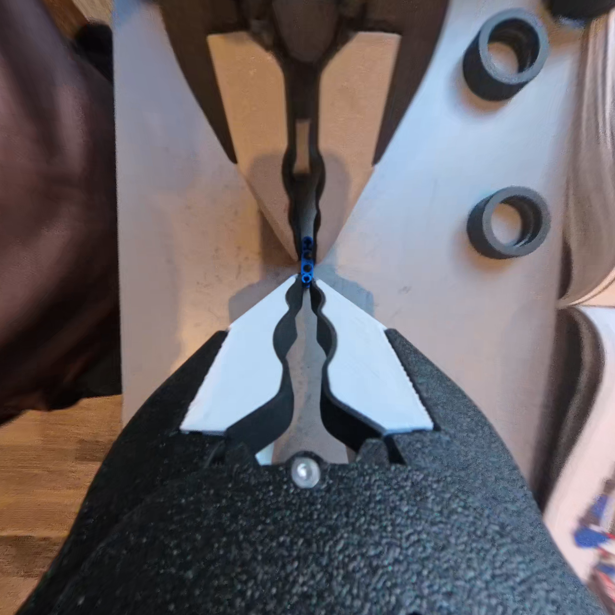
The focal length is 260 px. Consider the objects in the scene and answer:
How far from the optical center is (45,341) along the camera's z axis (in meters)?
0.18

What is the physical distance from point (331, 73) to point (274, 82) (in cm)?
2.1

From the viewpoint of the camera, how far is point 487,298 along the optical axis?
170mm

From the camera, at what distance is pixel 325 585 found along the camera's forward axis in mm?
38

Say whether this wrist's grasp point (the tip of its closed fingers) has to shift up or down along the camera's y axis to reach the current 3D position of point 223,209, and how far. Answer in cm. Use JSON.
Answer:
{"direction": "up", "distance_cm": 4.8}

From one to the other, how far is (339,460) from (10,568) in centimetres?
144.7

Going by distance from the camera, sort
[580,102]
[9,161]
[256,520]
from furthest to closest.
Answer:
[580,102], [9,161], [256,520]

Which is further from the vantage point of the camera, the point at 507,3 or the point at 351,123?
the point at 507,3

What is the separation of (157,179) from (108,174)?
2.40 inches

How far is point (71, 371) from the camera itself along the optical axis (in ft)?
0.77

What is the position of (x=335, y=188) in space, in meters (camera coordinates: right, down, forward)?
(0.013, -0.055, 0.120)

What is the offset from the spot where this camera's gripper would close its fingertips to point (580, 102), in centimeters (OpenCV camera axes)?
(17.3, -11.6, 1.0)

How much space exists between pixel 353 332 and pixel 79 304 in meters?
0.21

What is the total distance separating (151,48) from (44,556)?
4.749ft

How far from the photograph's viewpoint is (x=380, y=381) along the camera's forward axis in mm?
76

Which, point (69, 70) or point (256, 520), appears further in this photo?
point (69, 70)

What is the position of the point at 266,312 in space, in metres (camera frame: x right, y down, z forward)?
(-0.017, 0.002, 0.106)

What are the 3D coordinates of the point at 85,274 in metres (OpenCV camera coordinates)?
(-0.160, -0.024, 0.185)

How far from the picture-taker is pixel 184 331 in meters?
0.17

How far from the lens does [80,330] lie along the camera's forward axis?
202mm

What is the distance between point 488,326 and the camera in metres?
0.17

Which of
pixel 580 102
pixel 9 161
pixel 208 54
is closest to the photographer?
pixel 208 54

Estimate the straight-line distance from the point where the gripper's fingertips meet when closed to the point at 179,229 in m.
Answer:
0.09

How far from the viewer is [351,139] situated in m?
0.11

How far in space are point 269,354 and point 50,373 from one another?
9.46 inches

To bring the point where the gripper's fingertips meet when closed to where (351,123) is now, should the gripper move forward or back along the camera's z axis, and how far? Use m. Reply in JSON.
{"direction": "back", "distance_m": 0.051}
